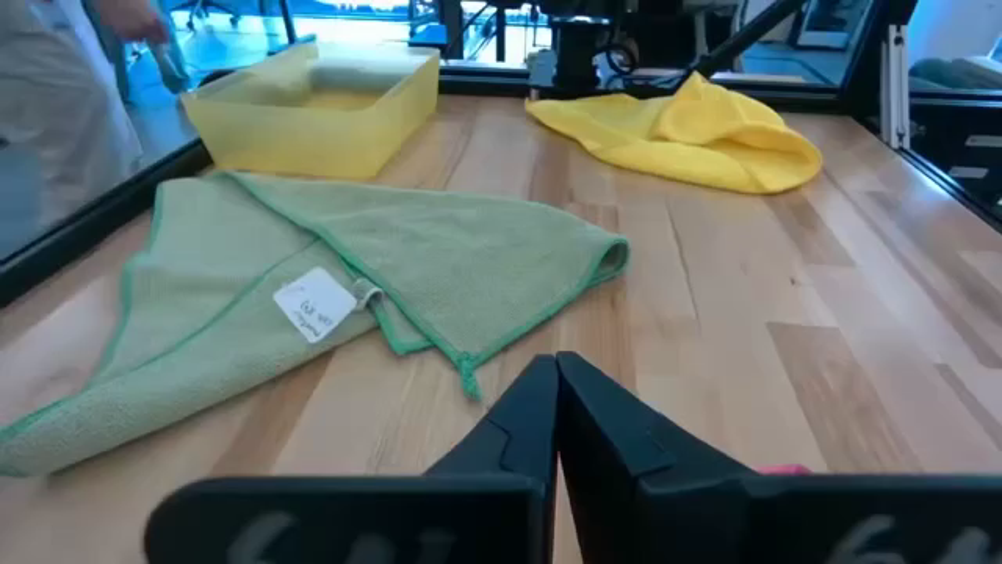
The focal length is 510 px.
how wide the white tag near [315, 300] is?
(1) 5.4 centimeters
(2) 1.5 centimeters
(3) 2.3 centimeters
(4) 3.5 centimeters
4
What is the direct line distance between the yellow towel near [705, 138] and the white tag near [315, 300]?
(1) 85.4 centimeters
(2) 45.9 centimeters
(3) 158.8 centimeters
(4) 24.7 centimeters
2
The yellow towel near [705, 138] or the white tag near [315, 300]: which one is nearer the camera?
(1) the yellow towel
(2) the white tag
2
